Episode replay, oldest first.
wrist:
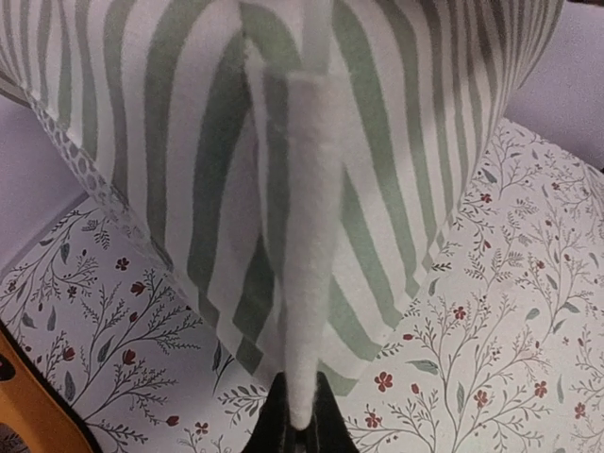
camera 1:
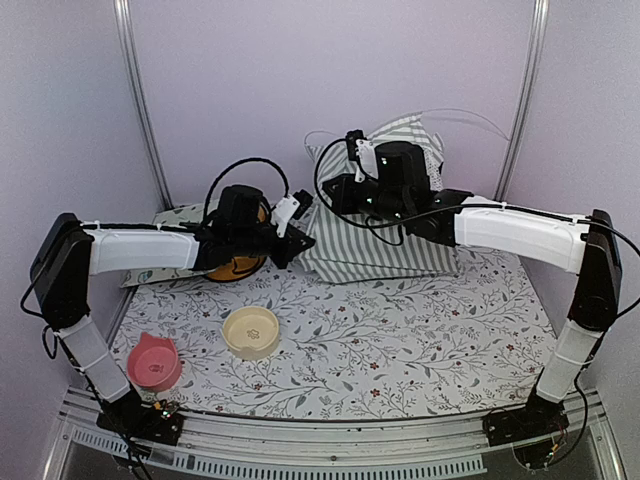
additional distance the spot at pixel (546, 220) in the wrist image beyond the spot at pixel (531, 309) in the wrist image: 7.6 cm
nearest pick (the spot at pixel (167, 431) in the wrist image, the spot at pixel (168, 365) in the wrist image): the spot at pixel (167, 431) in the wrist image
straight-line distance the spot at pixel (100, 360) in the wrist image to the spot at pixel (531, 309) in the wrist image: 44.9 cm
